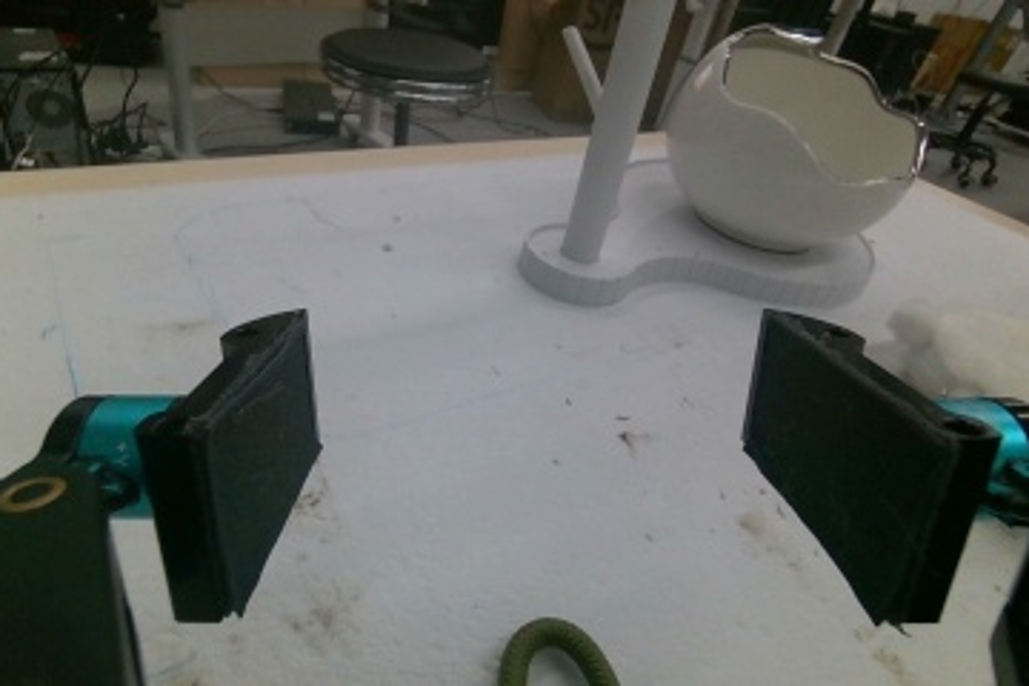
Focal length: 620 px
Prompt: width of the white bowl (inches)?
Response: Approx. 4.9 in.

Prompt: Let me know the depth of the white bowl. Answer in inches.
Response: Approx. 11.9 in.

